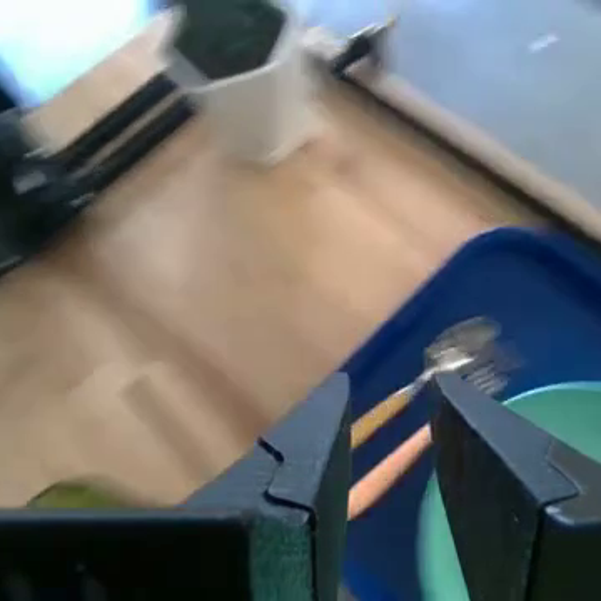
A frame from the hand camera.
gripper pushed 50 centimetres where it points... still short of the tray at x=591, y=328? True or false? False.
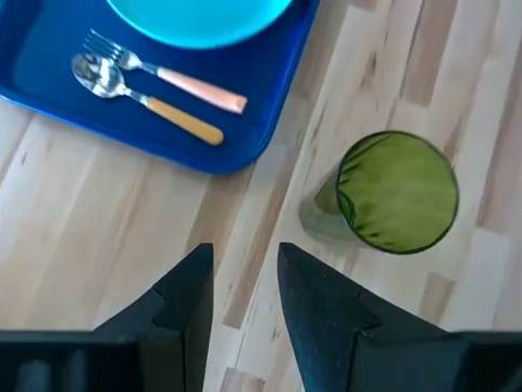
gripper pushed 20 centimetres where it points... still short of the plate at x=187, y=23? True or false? True.
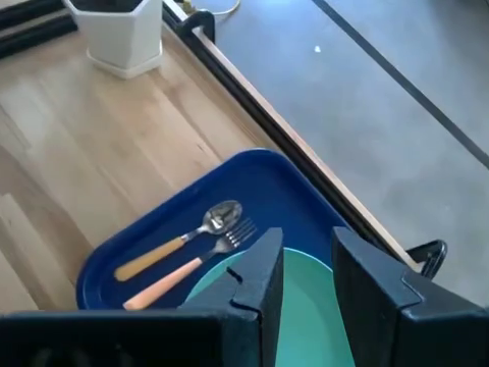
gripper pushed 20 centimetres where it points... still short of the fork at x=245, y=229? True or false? True.
